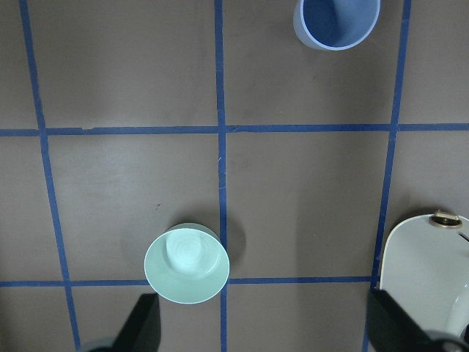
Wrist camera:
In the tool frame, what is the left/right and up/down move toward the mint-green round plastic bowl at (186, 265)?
9.1 cm to the left, then 11.5 cm down.
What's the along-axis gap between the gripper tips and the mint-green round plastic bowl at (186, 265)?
35.0 cm.
